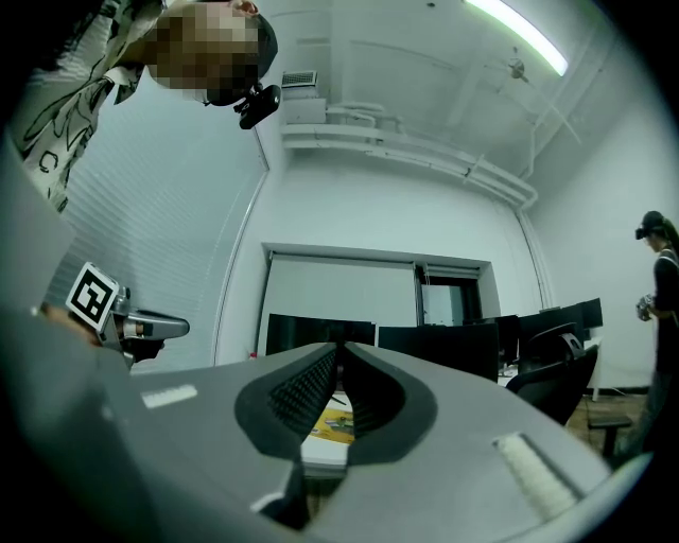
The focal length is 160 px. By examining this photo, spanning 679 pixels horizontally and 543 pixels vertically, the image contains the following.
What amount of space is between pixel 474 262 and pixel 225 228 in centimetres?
205.2

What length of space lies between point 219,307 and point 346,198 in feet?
4.31

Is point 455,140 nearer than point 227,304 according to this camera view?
No

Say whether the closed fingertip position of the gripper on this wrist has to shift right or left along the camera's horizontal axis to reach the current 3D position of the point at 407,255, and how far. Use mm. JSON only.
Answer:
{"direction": "right", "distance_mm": 576}

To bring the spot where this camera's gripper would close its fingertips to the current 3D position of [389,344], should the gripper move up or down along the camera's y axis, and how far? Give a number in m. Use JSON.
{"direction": "down", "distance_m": 0.322}

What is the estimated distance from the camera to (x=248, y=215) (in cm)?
101.2

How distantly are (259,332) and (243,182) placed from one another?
3.824 ft

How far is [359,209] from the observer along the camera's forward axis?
4.523 ft

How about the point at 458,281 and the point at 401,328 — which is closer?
the point at 401,328

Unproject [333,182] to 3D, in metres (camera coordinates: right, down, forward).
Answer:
(-0.059, -0.843, 1.495)

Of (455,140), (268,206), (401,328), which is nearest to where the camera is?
(401,328)

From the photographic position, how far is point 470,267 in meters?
1.40

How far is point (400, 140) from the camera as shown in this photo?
3.988 ft

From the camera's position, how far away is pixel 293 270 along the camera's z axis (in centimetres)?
130.0

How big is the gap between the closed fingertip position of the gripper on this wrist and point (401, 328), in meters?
0.71

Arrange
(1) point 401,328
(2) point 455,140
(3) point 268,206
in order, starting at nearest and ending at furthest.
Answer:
(1) point 401,328, (3) point 268,206, (2) point 455,140

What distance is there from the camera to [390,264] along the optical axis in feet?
4.46

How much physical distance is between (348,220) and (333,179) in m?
0.54

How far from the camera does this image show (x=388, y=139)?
122.3cm

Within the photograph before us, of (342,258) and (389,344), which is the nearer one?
(389,344)

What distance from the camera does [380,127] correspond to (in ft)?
4.34

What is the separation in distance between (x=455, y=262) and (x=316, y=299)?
131.7 centimetres

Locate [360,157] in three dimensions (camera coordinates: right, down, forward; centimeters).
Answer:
(24.5, -130.7, 168.5)

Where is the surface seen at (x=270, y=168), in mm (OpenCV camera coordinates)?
(-590, -841, 1172)

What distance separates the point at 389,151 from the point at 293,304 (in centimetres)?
166.6

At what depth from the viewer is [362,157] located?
1.69m

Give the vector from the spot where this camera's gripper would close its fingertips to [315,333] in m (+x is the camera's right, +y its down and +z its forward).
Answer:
(-0.125, 0.314, 0.735)
